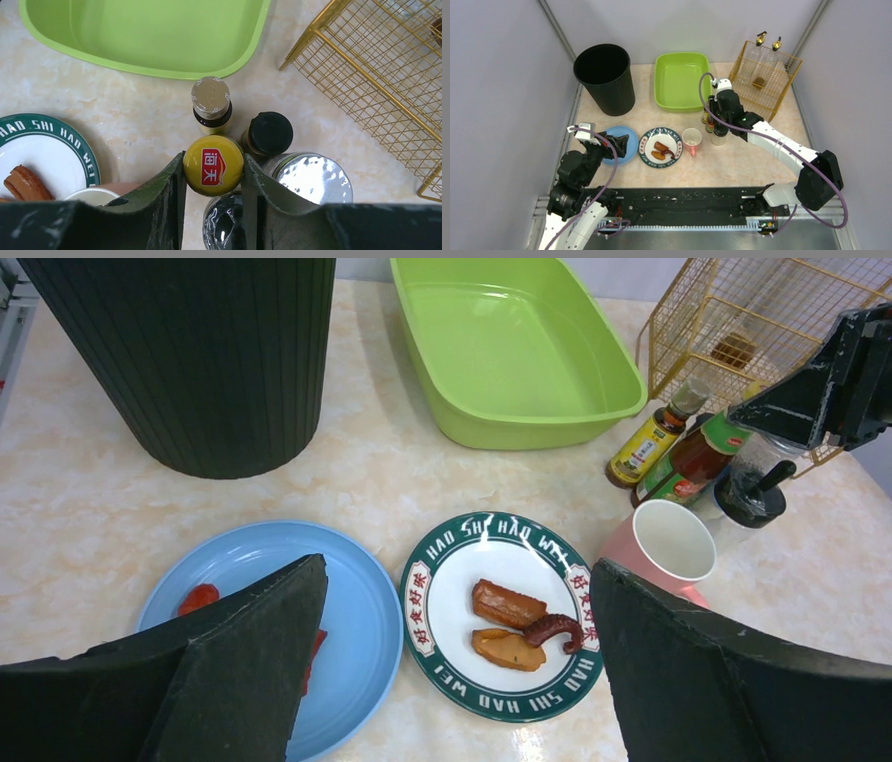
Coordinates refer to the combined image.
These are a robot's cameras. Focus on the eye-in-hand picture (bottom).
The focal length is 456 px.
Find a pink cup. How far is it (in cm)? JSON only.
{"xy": [659, 542], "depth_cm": 44.1}
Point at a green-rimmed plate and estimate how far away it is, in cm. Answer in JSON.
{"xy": [416, 605], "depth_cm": 40.4}
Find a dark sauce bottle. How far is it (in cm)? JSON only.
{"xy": [693, 463], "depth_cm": 46.9}
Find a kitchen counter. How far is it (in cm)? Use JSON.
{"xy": [421, 467], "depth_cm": 50.7}
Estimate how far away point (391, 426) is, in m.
0.529
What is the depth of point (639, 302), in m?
0.834
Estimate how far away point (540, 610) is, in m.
0.417
